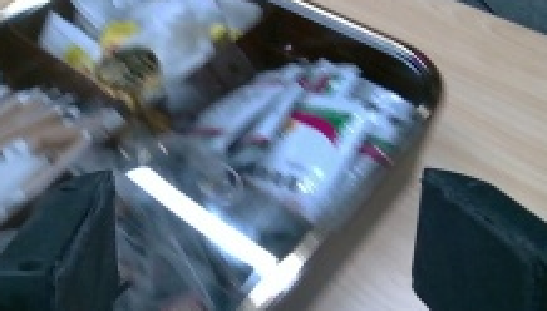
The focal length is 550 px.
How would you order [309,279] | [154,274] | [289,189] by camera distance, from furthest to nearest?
[289,189] > [309,279] > [154,274]

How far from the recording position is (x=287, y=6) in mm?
349

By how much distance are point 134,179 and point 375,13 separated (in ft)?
0.86

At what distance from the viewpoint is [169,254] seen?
0.24 m

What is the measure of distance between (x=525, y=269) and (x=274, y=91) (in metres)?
0.24

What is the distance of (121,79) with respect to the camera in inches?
10.38

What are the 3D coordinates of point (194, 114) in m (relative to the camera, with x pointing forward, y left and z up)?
(0.333, 0.049, 0.025)

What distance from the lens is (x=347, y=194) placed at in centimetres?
25.0

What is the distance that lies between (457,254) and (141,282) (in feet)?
0.54

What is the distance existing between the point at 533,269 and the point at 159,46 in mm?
290

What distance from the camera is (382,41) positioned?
321mm

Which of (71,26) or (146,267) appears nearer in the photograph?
(146,267)

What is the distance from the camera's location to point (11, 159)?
0.873 ft

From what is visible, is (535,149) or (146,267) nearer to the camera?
(146,267)

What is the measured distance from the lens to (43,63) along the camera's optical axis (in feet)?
1.07

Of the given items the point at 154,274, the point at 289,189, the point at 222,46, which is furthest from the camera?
the point at 222,46

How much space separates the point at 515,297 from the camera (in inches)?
2.94

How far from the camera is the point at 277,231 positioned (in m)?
0.24

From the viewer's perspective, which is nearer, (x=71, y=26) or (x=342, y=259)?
(x=342, y=259)

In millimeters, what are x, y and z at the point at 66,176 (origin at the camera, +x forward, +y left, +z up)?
(263, 103, -11)

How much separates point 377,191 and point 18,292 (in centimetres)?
21.8

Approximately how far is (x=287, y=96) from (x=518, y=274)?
0.772ft

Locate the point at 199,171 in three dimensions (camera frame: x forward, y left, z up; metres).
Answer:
(0.262, 0.036, -0.008)
